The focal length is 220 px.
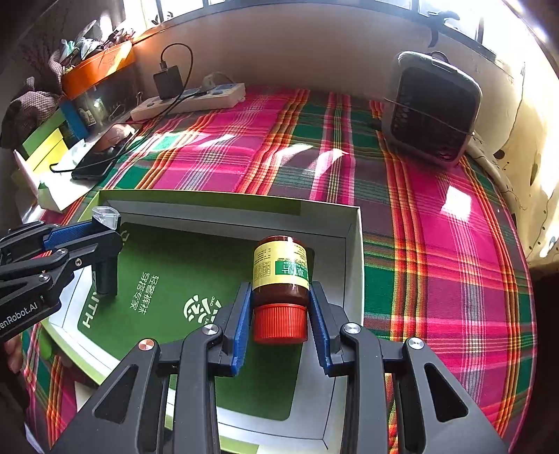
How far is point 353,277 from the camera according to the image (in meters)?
0.120

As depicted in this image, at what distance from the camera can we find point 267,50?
0.311 m

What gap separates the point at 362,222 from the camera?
0.551 ft

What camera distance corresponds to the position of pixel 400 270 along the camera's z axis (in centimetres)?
14.1

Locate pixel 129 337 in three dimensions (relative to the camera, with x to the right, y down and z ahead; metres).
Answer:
(-0.110, 0.076, 0.117)

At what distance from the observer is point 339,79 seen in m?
0.326

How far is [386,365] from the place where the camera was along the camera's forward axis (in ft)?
0.209

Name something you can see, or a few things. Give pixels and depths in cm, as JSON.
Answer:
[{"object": "brown medicine bottle", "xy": [281, 275], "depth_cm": 10.7}, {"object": "red cap", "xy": [279, 323], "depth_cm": 9.5}, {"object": "small grey fan", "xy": [432, 104], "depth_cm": 15.8}, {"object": "open cardboard box", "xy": [353, 240], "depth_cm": 13.3}]

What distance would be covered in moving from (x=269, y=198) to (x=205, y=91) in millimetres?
321

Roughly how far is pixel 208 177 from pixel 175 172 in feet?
0.157

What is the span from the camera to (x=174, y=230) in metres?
0.169

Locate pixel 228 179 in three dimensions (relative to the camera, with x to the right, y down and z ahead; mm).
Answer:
(-48, -54, 203)

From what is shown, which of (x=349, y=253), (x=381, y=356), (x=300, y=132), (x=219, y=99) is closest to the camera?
(x=381, y=356)

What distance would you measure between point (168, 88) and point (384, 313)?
48.7 centimetres

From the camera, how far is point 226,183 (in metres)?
0.200

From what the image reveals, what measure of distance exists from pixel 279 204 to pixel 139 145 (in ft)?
0.945

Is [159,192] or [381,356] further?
[159,192]

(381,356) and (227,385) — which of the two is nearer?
(381,356)
